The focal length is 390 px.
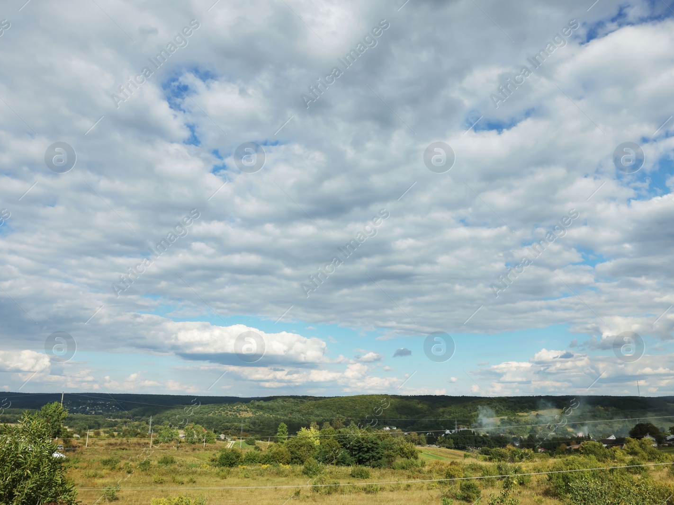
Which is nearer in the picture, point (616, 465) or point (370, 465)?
point (616, 465)

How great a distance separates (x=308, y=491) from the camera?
48028mm

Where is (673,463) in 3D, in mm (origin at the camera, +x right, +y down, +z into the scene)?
(40776, 25619, 46010)

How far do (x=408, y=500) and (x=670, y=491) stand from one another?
24.5 meters

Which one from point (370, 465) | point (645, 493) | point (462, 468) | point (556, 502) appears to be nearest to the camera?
point (645, 493)

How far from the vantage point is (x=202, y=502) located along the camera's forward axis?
27.8 m

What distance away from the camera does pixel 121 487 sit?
4723 centimetres

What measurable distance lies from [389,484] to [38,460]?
50058 mm

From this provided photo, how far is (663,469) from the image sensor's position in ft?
176

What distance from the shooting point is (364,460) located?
77982 millimetres

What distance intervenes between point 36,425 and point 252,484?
41556mm

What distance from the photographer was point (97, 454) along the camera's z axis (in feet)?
250

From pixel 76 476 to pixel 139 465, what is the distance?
12156mm

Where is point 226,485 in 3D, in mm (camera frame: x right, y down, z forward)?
(-14243, 30220, 50355)

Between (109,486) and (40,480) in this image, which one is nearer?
(40,480)

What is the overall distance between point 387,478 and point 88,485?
136 feet

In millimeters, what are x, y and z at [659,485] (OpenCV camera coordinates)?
(30410, 21969, 35798)

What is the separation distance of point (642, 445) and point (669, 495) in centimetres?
4858

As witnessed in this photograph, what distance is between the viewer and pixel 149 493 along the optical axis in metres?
44.7

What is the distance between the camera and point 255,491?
46193mm

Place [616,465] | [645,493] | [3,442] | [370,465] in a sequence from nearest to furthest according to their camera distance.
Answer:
1. [3,442]
2. [645,493]
3. [616,465]
4. [370,465]

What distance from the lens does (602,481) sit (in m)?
36.7
